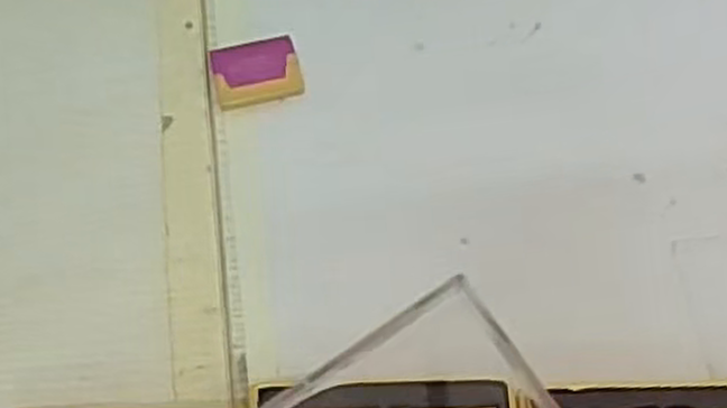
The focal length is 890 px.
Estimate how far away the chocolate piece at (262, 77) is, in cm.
41.0
